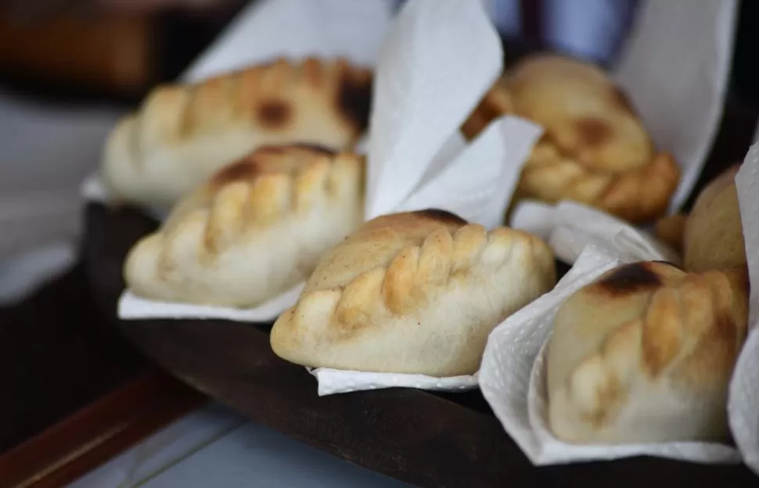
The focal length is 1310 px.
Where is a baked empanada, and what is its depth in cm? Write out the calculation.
Pixel: (414, 295)
Opposite edges: (271, 337), (552, 255)
Size in the image = √((552 − 271)² + (337 − 255)²) = 293 px
Real size ≈ 11.6 cm
Distance from the camera = focal length × real size / size in the image = 1310 × 11.6 / 293 = 51.9 cm
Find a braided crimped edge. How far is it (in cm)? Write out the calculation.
Pixel: (412, 278)
Opposite edges: (271, 331), (532, 235)
Size in the image = √((532 − 271)² + (331 − 235)²) = 278 px
Real size ≈ 10.9 cm
Distance from the camera = focal length × real size / size in the image = 1310 × 10.9 / 278 = 51.4 cm
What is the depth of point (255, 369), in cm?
54.6
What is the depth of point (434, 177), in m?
0.608
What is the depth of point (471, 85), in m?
0.615
